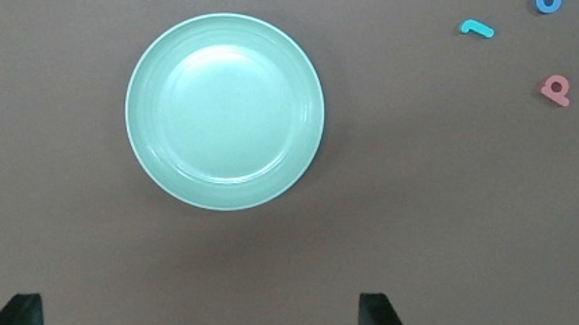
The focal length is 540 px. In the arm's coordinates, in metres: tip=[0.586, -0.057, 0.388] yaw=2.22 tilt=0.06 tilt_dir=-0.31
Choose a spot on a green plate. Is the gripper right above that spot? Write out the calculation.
Green plate: at (225, 112)
Spot straight below the gripper: (243, 119)
Offset right in the picture: about -0.019 m
Offset up in the picture: about 0.007 m
Picture right, in the arm's axes = (cos(yaw), sin(yaw)) = (cos(2.22), sin(2.22)) = (-0.605, 0.797)
Picture up, in the arm's axes = (-sin(yaw), cos(yaw)) = (-0.797, -0.605)
Move = offset right * picture right + offset up * picture up = -0.019 * (-0.605, 0.797) + 0.007 * (-0.797, -0.605) = (0.006, -0.019) m
Target = tip + move = (0.586, -0.057) + (0.006, -0.019) = (0.592, -0.076) m
Length of the move = sqrt(0.006^2 + (-0.019)^2) = 0.01992 m
Lined up (within 0.02 m)? 0.01992 < 0.02, so yes
